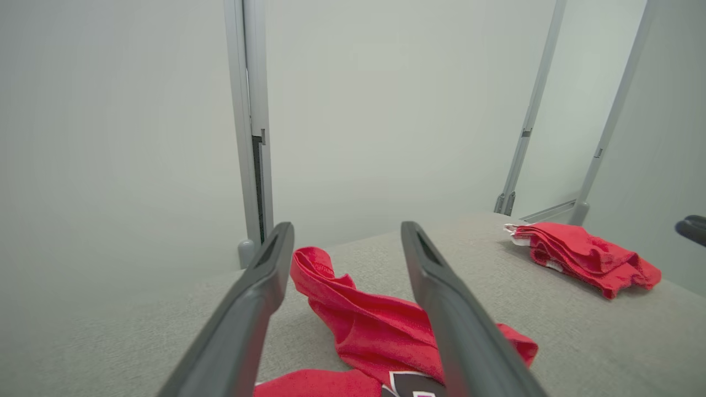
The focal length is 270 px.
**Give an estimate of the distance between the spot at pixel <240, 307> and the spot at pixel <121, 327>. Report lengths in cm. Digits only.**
29.5

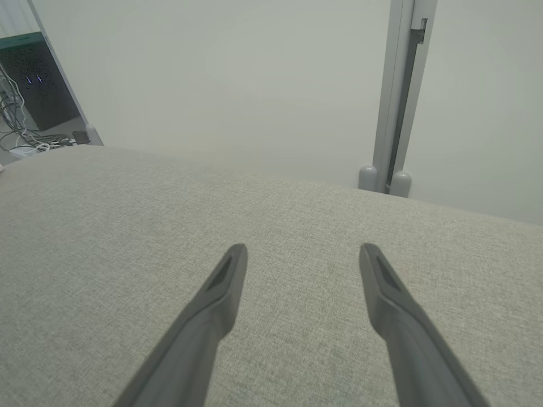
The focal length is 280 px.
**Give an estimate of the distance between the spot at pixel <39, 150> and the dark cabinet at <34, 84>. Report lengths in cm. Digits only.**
58.9

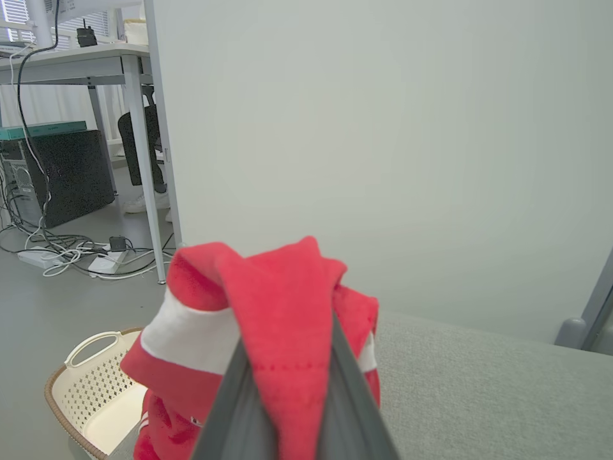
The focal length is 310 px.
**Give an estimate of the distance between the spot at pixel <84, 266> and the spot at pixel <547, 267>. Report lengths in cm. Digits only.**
152.8

